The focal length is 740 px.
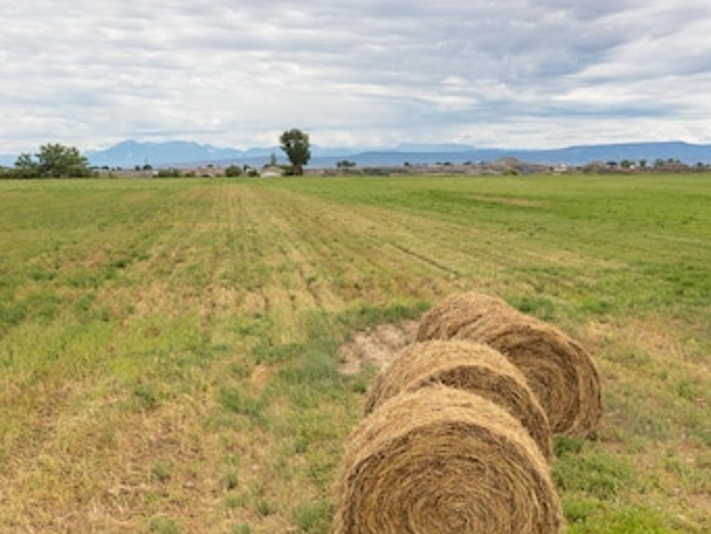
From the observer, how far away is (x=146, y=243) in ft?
92.5

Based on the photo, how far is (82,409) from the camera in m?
9.59

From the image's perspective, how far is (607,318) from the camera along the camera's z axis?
618 inches

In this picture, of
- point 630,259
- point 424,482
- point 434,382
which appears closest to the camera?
point 424,482

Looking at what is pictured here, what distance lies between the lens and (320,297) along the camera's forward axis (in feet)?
58.4

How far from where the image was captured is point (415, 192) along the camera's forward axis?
67.5 m

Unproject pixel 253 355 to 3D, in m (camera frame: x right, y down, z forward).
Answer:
(-1.75, 1.50, 12.56)

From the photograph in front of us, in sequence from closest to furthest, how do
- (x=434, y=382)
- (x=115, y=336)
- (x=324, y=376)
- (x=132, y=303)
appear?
(x=434, y=382)
(x=324, y=376)
(x=115, y=336)
(x=132, y=303)

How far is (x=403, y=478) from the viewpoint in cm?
616

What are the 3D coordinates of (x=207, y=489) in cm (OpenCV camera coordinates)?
(-154, 230, 765)

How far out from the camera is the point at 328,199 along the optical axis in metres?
59.4

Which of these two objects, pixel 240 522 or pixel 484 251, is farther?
pixel 484 251

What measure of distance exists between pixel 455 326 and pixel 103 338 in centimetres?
673

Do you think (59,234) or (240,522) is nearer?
(240,522)

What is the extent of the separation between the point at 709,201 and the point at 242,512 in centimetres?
5228

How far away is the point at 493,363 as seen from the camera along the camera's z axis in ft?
26.2

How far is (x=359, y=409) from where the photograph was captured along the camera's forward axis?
9988 millimetres

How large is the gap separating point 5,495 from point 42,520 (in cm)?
69

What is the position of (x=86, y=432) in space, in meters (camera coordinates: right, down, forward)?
(-3.27, 2.01, 8.83)

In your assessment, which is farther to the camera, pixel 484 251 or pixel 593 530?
pixel 484 251

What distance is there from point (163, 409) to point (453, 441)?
4933 mm

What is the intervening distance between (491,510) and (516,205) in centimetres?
4546

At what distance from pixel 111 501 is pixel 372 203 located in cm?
4624
